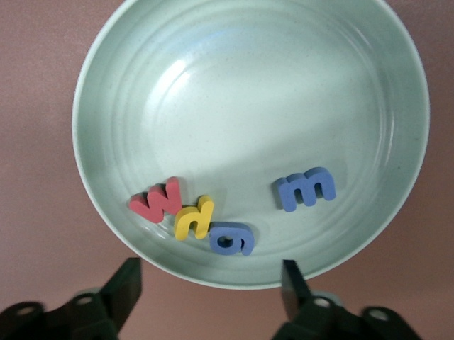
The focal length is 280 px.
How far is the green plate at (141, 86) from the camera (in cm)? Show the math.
Real span ≈ 19.6 cm
Edge pixels: (74, 144), (426, 144)
Span in the image = 426 − 74 = 352 px
Depth = focal length × real span ÷ span in the image = 280 × 19.6 ÷ 352 = 15.6 cm
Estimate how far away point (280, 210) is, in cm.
19.8
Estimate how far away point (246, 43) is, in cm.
15.4
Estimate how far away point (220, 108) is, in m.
0.169
